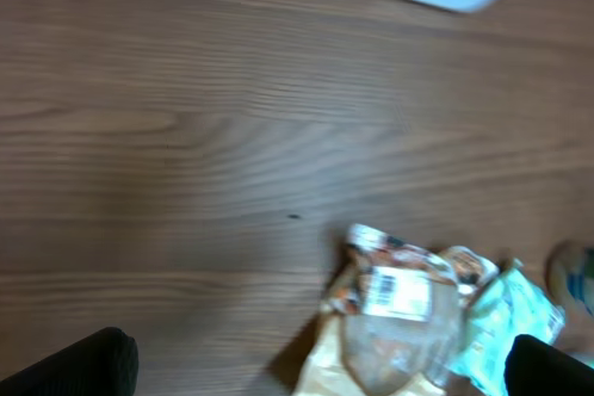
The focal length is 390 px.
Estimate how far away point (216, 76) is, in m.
0.305
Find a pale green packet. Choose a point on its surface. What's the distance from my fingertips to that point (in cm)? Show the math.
Where the fingertips would meet: at (314, 351), depth ≈ 9.5 cm
Pale green packet: at (512, 310), depth ≈ 34.4 cm
Ahead = object depth - fingertip depth = 34.4 - 9.5 = 24.9 cm
Right of the fingertips ≈ 17.4 cm
Down from the fingertips ≈ 5.2 cm
Distance = √(ahead² + right² + down²) = √(24.9² + 17.4² + 5.2²) = 30.8 cm
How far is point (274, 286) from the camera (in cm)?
32.2
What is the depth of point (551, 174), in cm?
37.2
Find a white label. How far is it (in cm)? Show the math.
Location: (401, 285)
Opposite edges: (396, 317), (402, 269)
Apparent size = √((402 - 396)² + (317 - 269)²) = 48 px
Actual size ≈ 3.7 cm
Depth = focal length · actual size / apparent size = 390 · 3.7 / 48 = 30.1 cm
